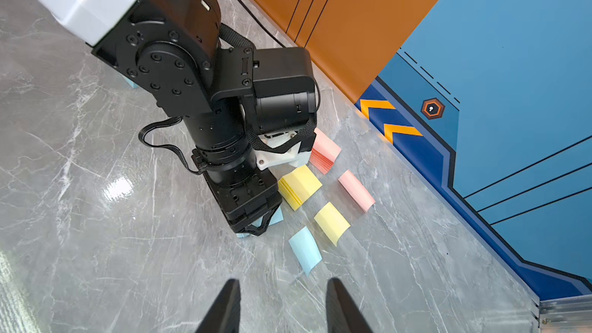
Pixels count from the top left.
Is the pink page seen at (351,184) right of the gripper or left of it?
Right.
Along the approach vector, what's the offset from the TCP to the pink page seen at (351,184)?
344 mm.
